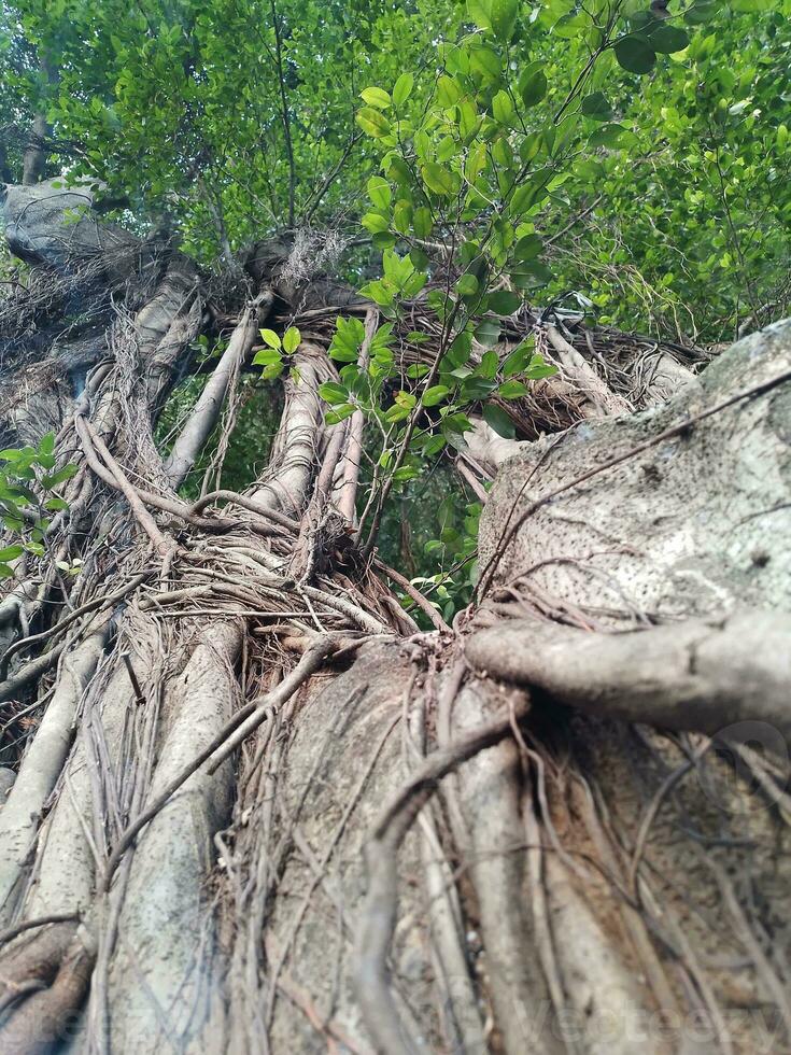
(1) What's the range from the camera to the thin hanging root seen at 224,743?
Solution: approximately 101.2 centimetres
